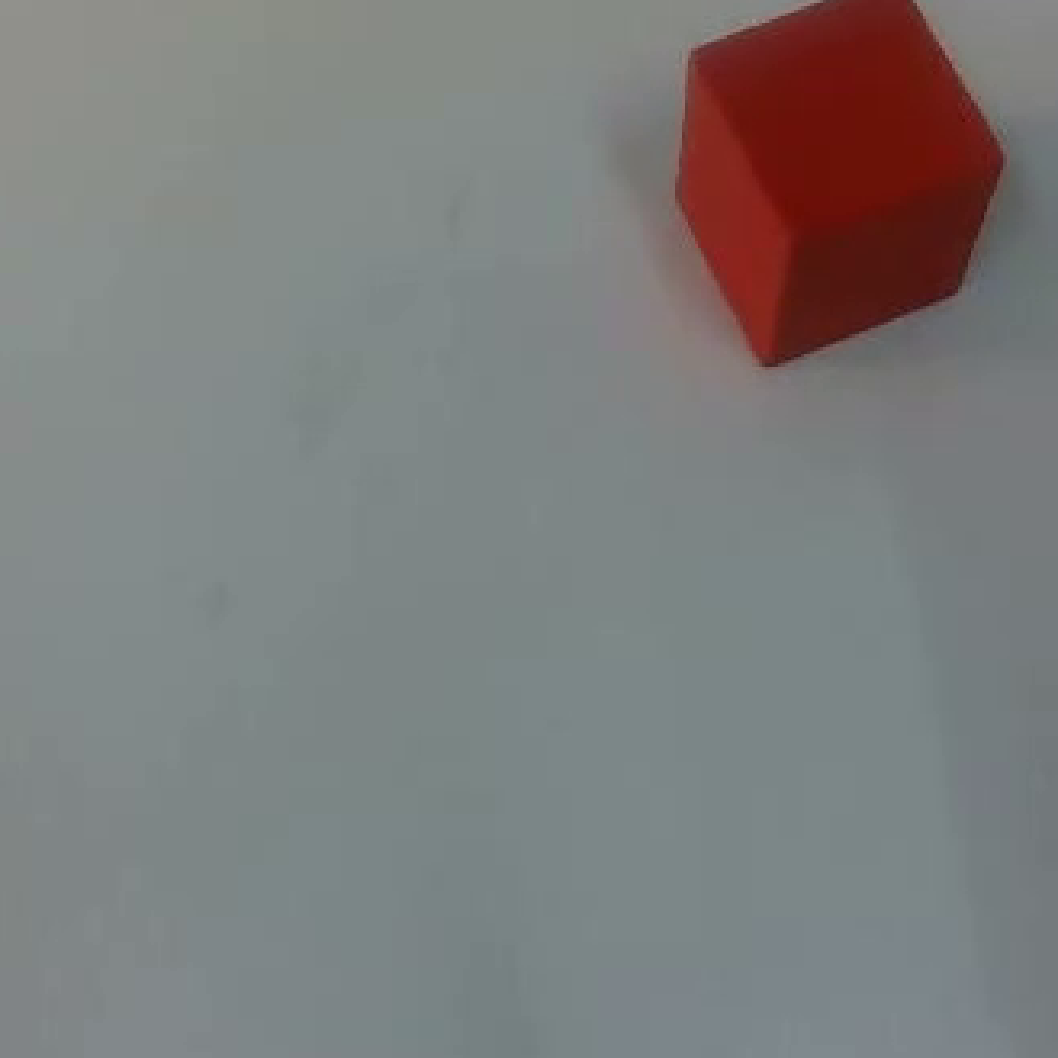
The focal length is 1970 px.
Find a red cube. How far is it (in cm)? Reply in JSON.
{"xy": [840, 162], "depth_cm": 39.0}
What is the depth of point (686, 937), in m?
0.383
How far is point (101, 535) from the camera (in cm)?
41.7
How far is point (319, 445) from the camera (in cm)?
42.4
